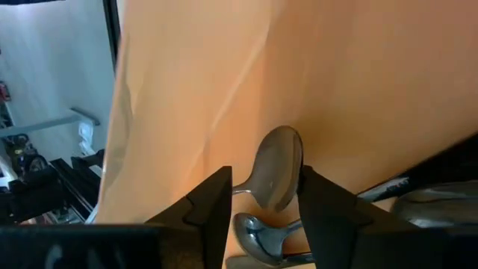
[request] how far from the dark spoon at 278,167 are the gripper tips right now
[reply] 0.01 m
